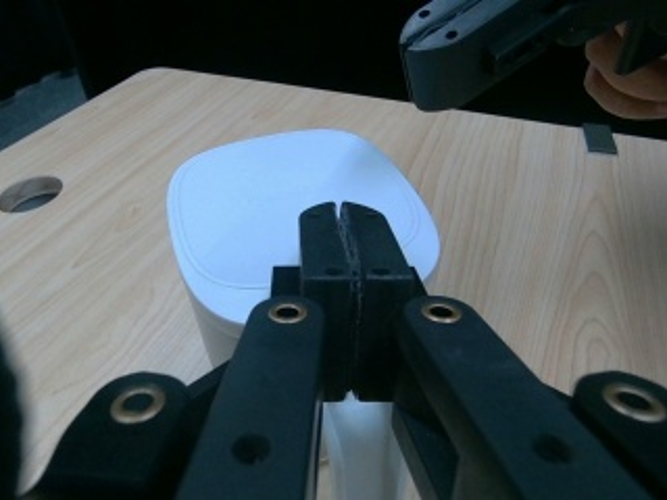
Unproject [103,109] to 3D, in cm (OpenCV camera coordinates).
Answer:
(-24.0, -14.6, 45.5)

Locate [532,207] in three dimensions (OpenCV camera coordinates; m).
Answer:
(0.138, -0.030, 0.323)

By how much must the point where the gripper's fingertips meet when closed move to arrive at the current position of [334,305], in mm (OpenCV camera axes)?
(-3, 8, -29)

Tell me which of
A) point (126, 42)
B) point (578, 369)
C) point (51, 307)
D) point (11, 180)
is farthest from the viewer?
point (126, 42)

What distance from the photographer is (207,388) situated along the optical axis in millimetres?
69

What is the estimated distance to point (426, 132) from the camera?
40.8 centimetres

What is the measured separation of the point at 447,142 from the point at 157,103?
0.977 feet

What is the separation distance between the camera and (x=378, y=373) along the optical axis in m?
0.086

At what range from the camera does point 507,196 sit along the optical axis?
0.332m

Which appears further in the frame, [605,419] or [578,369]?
[578,369]

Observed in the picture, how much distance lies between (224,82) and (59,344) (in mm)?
361

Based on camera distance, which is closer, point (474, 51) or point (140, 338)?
point (474, 51)

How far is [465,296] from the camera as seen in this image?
0.261m

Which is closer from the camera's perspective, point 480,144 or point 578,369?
point 578,369

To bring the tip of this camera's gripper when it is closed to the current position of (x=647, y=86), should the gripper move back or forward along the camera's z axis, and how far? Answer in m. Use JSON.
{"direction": "forward", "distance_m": 0.066}

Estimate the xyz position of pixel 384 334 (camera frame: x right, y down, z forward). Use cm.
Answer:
(0.9, 1.6, 8.4)

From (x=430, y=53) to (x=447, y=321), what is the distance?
0.254 feet

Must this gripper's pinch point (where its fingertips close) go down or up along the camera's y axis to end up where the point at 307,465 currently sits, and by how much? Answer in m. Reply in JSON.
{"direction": "down", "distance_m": 0.021}

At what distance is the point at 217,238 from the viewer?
114mm

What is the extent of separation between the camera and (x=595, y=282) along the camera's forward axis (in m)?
0.268

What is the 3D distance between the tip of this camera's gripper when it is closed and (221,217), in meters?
0.036

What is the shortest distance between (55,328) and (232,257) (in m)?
0.192

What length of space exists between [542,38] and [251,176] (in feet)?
0.290

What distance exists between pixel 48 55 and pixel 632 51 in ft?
7.872

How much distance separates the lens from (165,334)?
24.0cm

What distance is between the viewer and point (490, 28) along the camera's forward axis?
118 millimetres

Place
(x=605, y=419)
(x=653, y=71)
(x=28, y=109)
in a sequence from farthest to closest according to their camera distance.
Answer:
1. (x=28, y=109)
2. (x=653, y=71)
3. (x=605, y=419)
